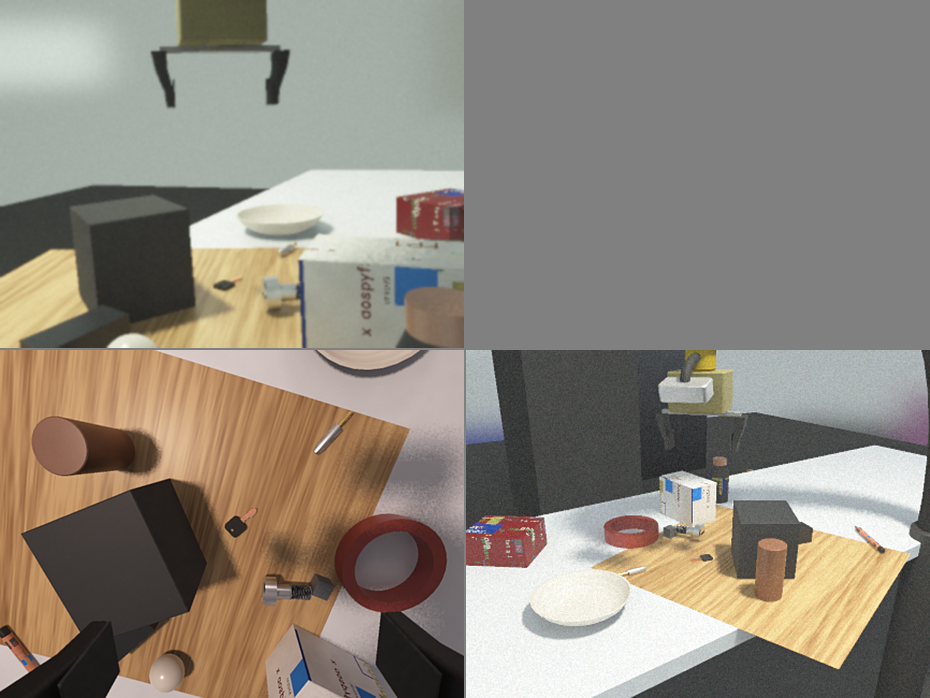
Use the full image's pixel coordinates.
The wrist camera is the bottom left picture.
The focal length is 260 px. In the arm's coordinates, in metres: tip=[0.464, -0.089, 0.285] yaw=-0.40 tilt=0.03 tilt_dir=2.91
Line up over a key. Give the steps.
Key: pixel (238, 523)
Going straight down, the gripper lands at: (245, 520)
Error right in the picture ≈ -0.007 m
Error up in the picture ≈ -0.002 m
Picture right, in the arm's axes = (cos(yaw), sin(yaw)) = (cos(-0.40), sin(-0.40)) = (0.921, -0.389)
Picture up, in the arm's axes = (-sin(yaw), cos(yaw)) = (0.389, 0.921)
Move = error right × picture right + error up × picture up = -0.007 × (0.921, -0.389) + (-0.002) × (0.389, 0.921) = (-0.007, 0.001) m
Goal = tip + move = (0.464, -0.089) + (-0.007, 0.001) = (0.457, -0.088) m
Length of the move = √((-0.007)² + 0.001²) = 0.007 m
Lined up before moving (within 0.02 m)? 0.007 < 0.02, so yes
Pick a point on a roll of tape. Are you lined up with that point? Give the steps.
Roll of tape: pixel (413, 584)
Going straight down, the gripper lands at: (245, 520)
Error right in the picture ≈ 0.174 m
Error up in the picture ≈ -0.071 m
Picture right, in the arm's axes = (cos(yaw), sin(yaw)) = (cos(-0.40), sin(-0.40)) = (0.921, -0.389)
Picture up, in the arm's axes = (-sin(yaw), cos(yaw)) = (0.389, 0.921)
Move = error right × picture right + error up × picture up = 0.174 × (0.921, -0.389) + (-0.071) × (0.389, 0.921) = (0.133, -0.133) m
Goal = tip + move = (0.464, -0.089) + (0.133, -0.133) = (0.597, -0.222) m
Length of the move = √(0.133² + (-0.133)²) = 0.188 m
Lined up (within 0.02 m)? 0.188 ≥ 0.02, so no
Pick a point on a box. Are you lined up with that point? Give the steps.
Box: pixel (122, 559)
Going straight down, the gripper lands at: (245, 520)
Error right in the picture ≈ -0.089 m
Error up in the picture ≈ -0.002 m
Picture right, in the arm's axes = (cos(yaw), sin(yaw)) = (cos(-0.40), sin(-0.40)) = (0.921, -0.389)
Picture up, in the arm's axes = (-sin(yaw), cos(yaw)) = (0.389, 0.921)
Move = error right × picture right + error up × picture up = -0.089 × (0.921, -0.389) + (-0.002) × (0.389, 0.921) = (-0.083, 0.033) m
Goal = tip + move = (0.464, -0.089) + (-0.083, 0.033) = (0.381, -0.056) m
Length of the move = √((-0.083)² + 0.033²) = 0.089 m
Lined up (within 0.02 m)? 0.089 ≥ 0.02, so no
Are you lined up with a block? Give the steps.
Block: pixel (321, 586)
Going straight down, the gripper lands at: (245, 520)
Error right in the picture ≈ 0.077 m
Error up in the picture ≈ -0.069 m
Picture right, in the arm's axes = (cos(yaw), sin(yaw)) = (cos(-0.40), sin(-0.40)) = (0.921, -0.389)
Picture up, in the arm's axes = (-sin(yaw), cos(yaw)) = (0.389, 0.921)
Move = error right × picture right + error up × picture up = 0.077 × (0.921, -0.389) + (-0.069) × (0.389, 0.921) = (0.044, -0.094) m
Goal = tip + move = (0.464, -0.089) + (0.044, -0.094) = (0.508, -0.183) m
Length of the move = √(0.044² + (-0.094)²) = 0.104 m
Lined up (within 0.02 m)? 0.104 ≥ 0.02, so no
